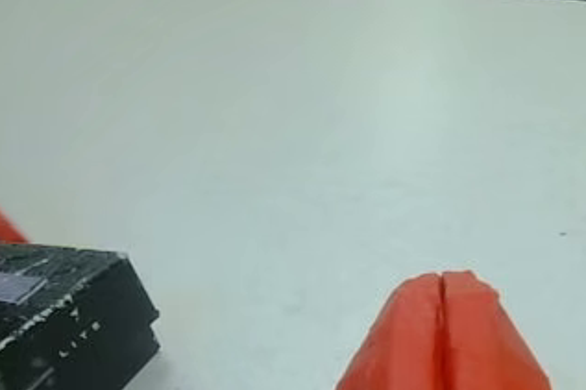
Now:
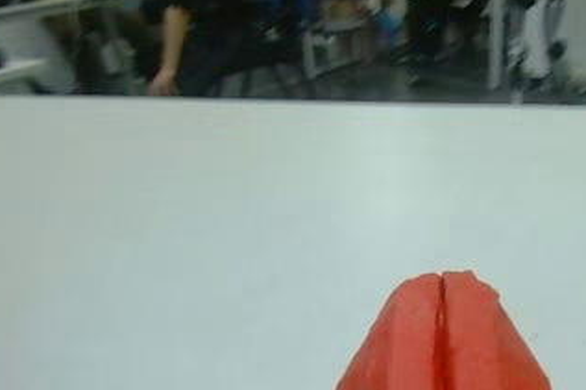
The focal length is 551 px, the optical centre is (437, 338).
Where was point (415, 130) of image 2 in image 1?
[451, 19]
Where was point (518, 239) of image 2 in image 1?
[558, 142]
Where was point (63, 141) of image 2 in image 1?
[72, 3]
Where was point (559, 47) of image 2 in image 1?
out of view
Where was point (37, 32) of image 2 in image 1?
out of view
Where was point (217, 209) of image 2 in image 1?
[234, 85]
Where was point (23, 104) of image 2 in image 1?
out of view
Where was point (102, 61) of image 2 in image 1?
out of view
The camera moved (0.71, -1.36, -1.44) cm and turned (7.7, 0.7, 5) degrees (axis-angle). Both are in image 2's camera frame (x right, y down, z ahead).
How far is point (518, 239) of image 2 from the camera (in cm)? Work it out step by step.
Same point in image 1: (558, 142)
Lens distortion: small
With the camera's turn undone = (558, 142) rotated by (-7.7, -0.7, -5) degrees = (533, 213)
Disparity in y = 213 - 239 = -26 px
Pixels from centre = 213 - 338 = -125 px
Depth = (focal length * move down - pixels from centre * move ahead) / disparity = (551 * (-1.36) - (-125) * (-1.44)) / (-26) = (-749.36 - 180) / (-26) = -929.36 / (-26) = 35.7 cm
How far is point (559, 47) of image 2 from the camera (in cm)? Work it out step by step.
Same point in image 1: out of view, so can't triangulate
Depth: about 304.5 cm
